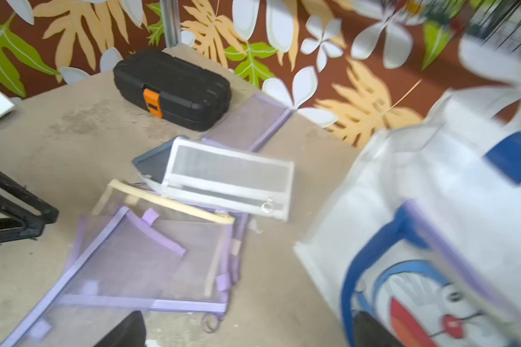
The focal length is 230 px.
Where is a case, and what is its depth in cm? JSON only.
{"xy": [174, 89], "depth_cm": 46.1}
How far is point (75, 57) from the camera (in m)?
0.591
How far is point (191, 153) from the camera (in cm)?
40.6
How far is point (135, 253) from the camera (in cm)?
34.2
